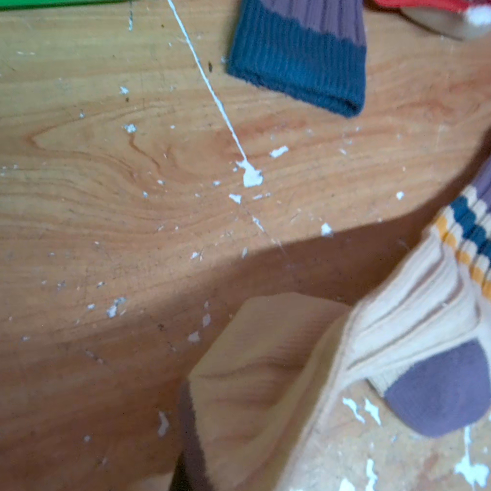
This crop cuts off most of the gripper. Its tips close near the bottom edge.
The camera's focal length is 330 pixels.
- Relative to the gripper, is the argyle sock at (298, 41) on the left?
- No.
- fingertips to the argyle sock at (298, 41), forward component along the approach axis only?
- Estimated 13.6 cm.
